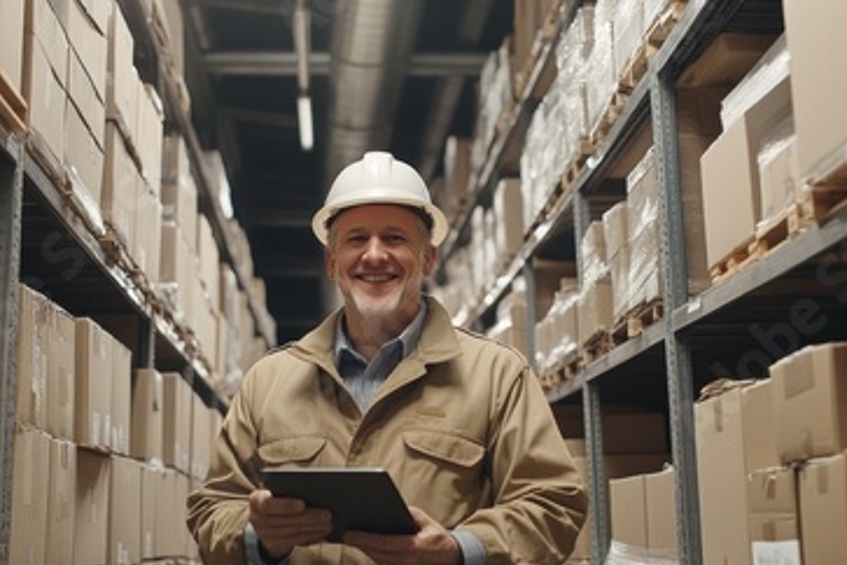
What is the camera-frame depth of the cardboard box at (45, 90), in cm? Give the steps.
Edges: (30, 35), (62, 160)
Physical span across the line of sight ≈ 36.8 cm
Span in pixels = √((62 - 30)² + (160 - 35)²) = 129 px
Focal length ≈ 1190 px
Depth = focal length · physical span / span in pixels = 1190 · 36.8 / 129 = 339.5 cm
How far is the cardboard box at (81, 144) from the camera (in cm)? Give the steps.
Edges: (68, 98), (99, 204)
Physical span across the line of sight ≈ 36.8 cm
Span in pixels = √((99 - 68)² + (204 - 98)²) = 110 px
Depth = focal length · physical span / span in pixels = 1190 · 36.8 / 110 = 398.1 cm
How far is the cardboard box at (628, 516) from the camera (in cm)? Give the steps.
Edges: (627, 476), (630, 546)
Physical span across the line of sight ≈ 25.8 cm
Span in pixels = √((630 - 627)² + (546 - 476)²) = 70 px
Depth = focal length · physical span / span in pixels = 1190 · 25.8 / 70 = 438.6 cm
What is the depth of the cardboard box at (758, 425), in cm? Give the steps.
Edges: (753, 384), (763, 468)
Physical span across the line of sight ≈ 22.0 cm
Span in pixels = √((763 - 753)² + (468 - 384)²) = 85 px
Depth = focal length · physical span / span in pixels = 1190 · 22.0 / 85 = 308.0 cm
